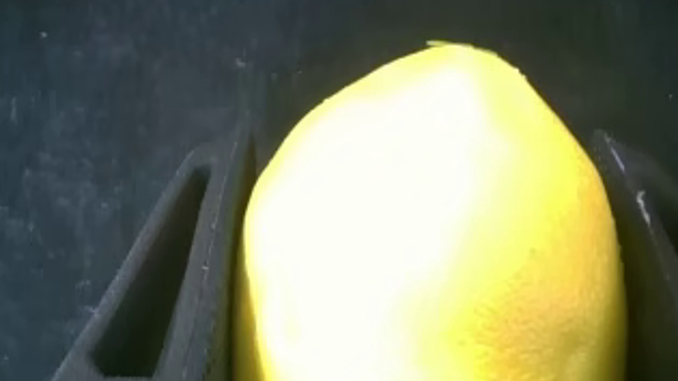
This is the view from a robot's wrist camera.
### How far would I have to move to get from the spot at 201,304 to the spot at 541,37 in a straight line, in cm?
7.5 centimeters or so.

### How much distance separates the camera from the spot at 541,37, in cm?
About 12.4 centimeters from the camera.

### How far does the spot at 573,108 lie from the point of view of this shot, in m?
That's 0.127 meters.

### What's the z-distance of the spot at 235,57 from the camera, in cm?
Its depth is about 12.5 centimeters.

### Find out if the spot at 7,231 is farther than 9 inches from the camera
No.

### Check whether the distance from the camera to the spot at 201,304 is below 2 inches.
No.

